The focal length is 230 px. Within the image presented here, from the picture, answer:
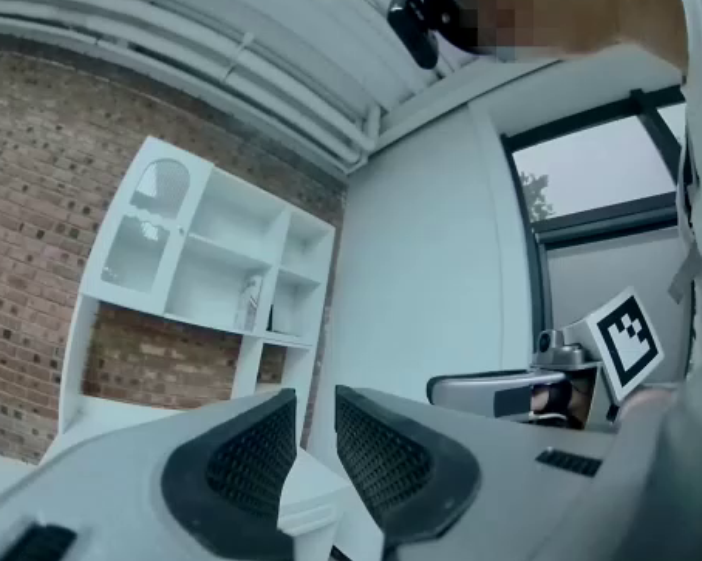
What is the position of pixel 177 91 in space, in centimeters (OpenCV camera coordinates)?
(-99.4, -115.5, 92.4)

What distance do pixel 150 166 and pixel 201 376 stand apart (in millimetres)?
978

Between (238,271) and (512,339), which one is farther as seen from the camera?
(238,271)

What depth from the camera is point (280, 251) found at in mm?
1030

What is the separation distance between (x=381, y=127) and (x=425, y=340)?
148.3 centimetres

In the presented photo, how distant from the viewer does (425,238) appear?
1.260 m

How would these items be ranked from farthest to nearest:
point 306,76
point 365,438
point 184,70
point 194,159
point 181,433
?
point 306,76, point 184,70, point 194,159, point 365,438, point 181,433

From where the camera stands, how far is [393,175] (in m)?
1.549

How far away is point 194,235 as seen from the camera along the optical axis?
0.749 meters

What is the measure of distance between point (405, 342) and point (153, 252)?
1172mm

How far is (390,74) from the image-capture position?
128.1cm

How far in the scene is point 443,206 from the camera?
1233mm

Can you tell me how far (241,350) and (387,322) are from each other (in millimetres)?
770

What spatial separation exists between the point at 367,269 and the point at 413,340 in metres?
0.538

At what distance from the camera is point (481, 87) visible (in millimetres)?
1095

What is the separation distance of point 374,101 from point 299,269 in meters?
1.345

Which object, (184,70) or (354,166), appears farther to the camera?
(354,166)

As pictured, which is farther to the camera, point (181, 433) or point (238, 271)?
point (238, 271)

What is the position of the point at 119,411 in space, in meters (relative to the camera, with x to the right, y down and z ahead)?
(-0.923, 0.569, 0.611)

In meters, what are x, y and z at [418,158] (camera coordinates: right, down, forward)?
(0.458, -0.787, 1.433)

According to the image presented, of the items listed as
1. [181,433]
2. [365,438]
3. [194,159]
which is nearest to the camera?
[181,433]

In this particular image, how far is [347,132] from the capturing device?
1.281 m

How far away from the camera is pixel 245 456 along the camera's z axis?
0.211 ft
